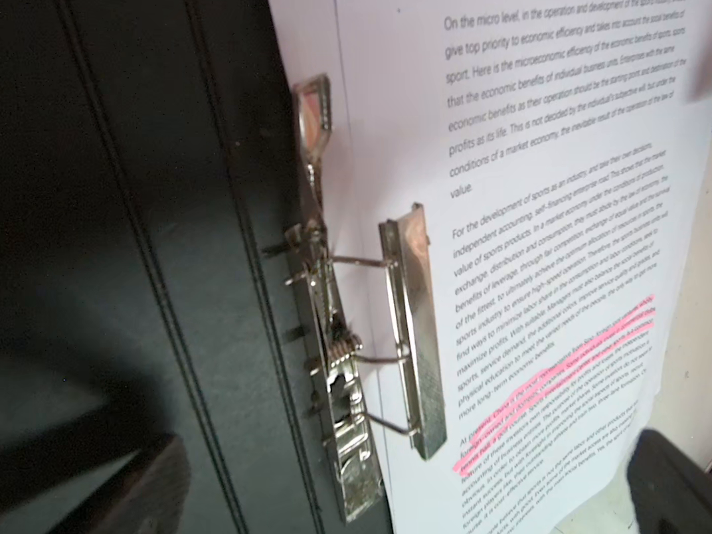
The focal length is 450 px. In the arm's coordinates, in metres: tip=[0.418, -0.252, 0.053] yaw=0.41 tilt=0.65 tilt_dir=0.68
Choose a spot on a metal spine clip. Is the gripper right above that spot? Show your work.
Metal spine clip: at (404, 234)
Where the gripper would land: (318, 377)
Error right in the picture ≈ 0.013 m
Error up in the picture ≈ 0.042 m
Picture right, in the arm's axes = (cos(yaw), sin(yaw)) = (cos(0.41), sin(0.41)) = (0.917, 0.399)
Picture up, in the arm's axes = (-sin(yaw), cos(yaw)) = (-0.399, 0.917)
Move = error right × picture right + error up × picture up = 0.013 × (0.917, 0.399) + 0.042 × (-0.399, 0.917) = (-0.005, 0.044) m
Target = tip + move = (0.418, -0.252) + (-0.005, 0.044) = (0.413, -0.208) m
Length of the move = √((-0.005)² + 0.044²) = 0.044 m
Lined up (within 0.02 m)? 0.044 ≥ 0.02, so no
